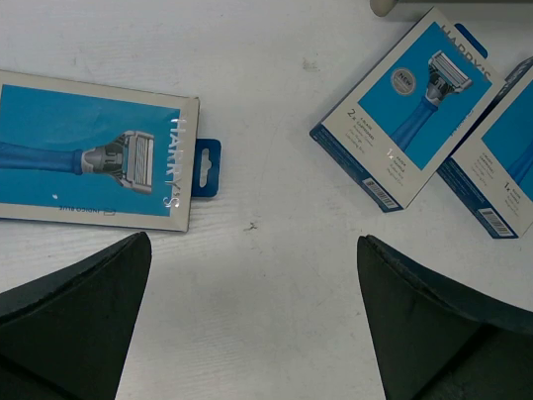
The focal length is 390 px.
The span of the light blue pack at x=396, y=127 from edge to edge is 11.0 cm.
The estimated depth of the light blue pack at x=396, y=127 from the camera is 36.6 cm.
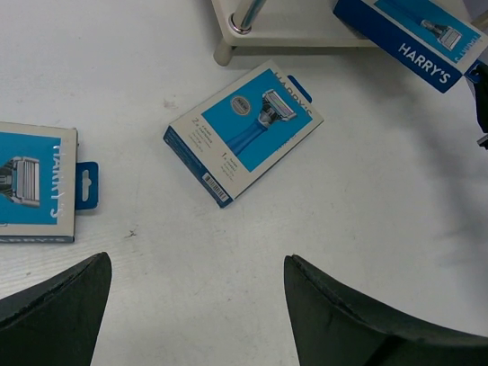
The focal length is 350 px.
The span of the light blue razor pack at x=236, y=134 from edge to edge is 10.8 cm.
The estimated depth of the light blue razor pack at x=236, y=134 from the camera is 42.1 cm.
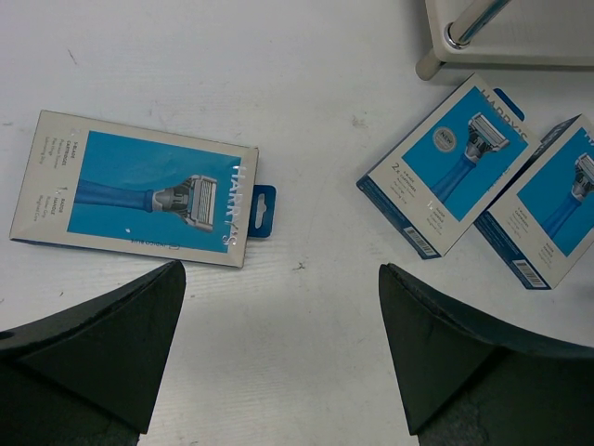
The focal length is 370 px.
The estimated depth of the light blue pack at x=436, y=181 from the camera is 37.3 cm.
